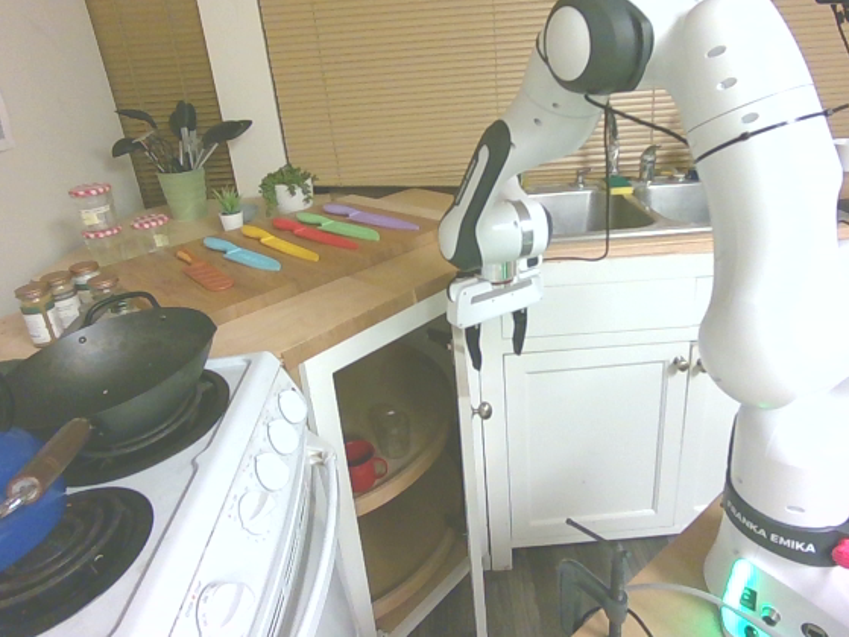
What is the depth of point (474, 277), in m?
1.047
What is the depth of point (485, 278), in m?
1.039
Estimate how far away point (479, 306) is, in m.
1.050
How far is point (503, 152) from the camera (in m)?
0.782
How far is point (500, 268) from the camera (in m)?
1.027
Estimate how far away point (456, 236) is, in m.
0.891
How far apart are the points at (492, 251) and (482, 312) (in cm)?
18.1
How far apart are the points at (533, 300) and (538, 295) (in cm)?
1.3
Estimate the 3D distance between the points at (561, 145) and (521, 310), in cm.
42.2
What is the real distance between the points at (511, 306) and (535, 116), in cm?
42.6
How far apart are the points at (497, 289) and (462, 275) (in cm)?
7.7
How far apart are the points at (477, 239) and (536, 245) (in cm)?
10.5
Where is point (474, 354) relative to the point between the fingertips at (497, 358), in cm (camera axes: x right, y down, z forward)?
-4.4, -1.0, -3.1
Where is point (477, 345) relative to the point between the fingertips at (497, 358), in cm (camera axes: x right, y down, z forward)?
-3.9, -2.9, -5.1
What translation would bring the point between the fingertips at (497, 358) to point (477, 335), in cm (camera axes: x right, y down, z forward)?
-4.0, -4.9, -5.7
